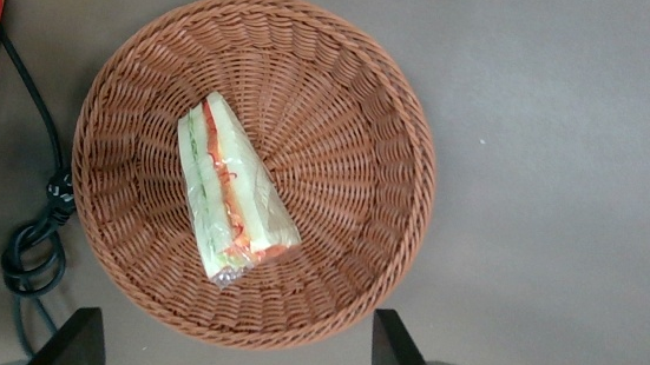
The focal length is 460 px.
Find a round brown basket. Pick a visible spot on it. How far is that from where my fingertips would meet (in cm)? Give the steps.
Where the fingertips would meet: pixel (241, 315), depth ≈ 16.3 cm
Round brown basket: pixel (367, 115), depth ≈ 38.7 cm
Forward = object depth − fingertip depth = 38.7 − 16.3 = 22.4 cm
Right of the fingertips ≈ 9.0 cm
Down from the fingertips ≈ -9.7 cm
Distance = √(forward² + right² + down²) = √(22.4² + 9.0² + (-9.7)²) = 26.0 cm
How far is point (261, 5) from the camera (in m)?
0.337
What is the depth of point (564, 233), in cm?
40.6
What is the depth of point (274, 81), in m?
0.387
